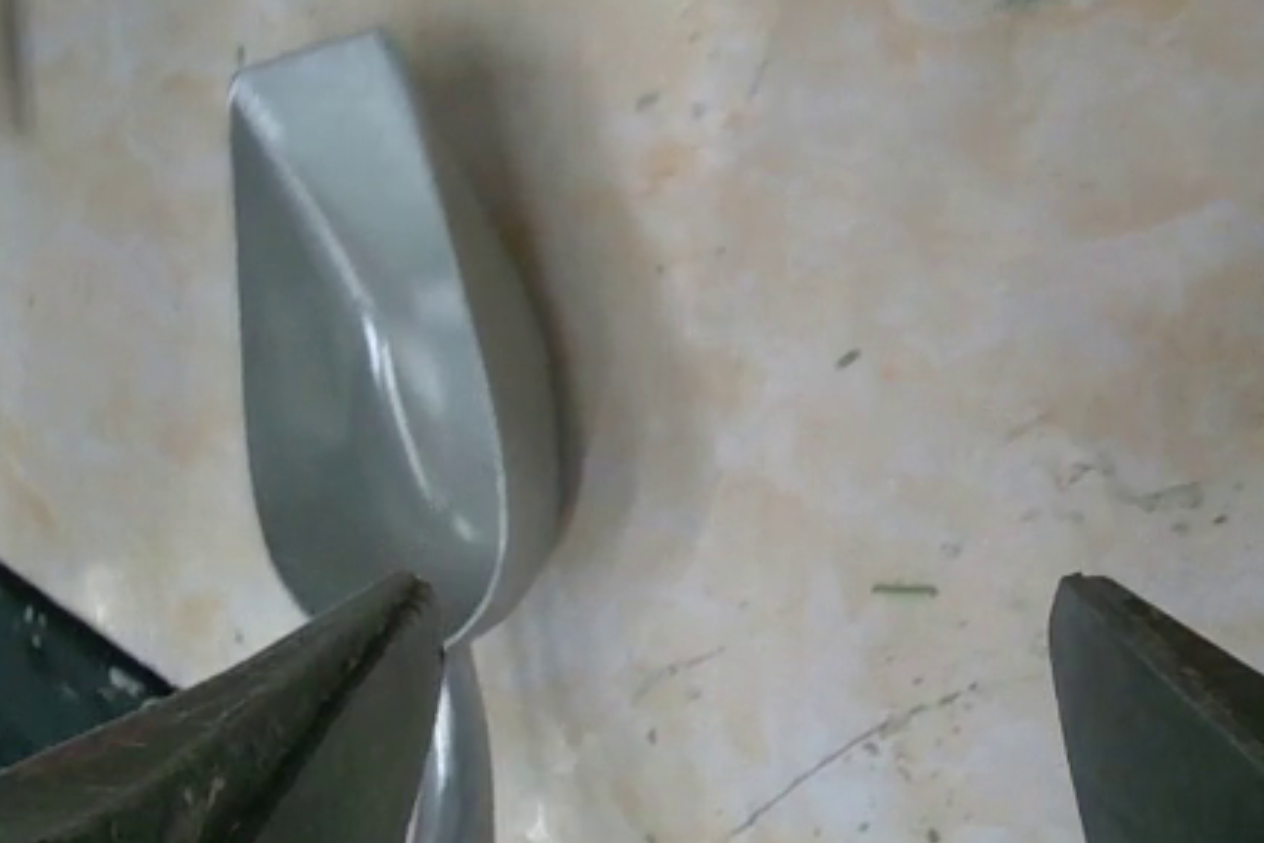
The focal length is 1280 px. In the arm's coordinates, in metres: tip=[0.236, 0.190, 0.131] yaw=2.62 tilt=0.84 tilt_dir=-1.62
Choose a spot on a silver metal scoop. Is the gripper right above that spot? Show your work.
Silver metal scoop: at (392, 339)
Going straight down, the gripper lands at: (1031, 450)
Gap right in the picture ≈ -0.148 m
Gap up in the picture ≈ 0.017 m
Picture right, in the arm's axes = (cos(yaw), sin(yaw)) = (cos(2.62), sin(2.62)) = (-0.867, 0.498)
Picture up, in the arm's axes = (-sin(yaw), cos(yaw)) = (-0.498, -0.867)
Move = gap right × picture right + gap up × picture up = -0.148 × (-0.867, 0.498) + 0.017 × (-0.498, -0.867) = (0.120, -0.088) m
Target = tip + move = (0.236, 0.190) + (0.120, -0.088) = (0.356, 0.102) m
Length of the move = √(0.120² + (-0.088)²) = 0.149 m
Lined up (within 0.02 m)? 0.149 ≥ 0.02, so no
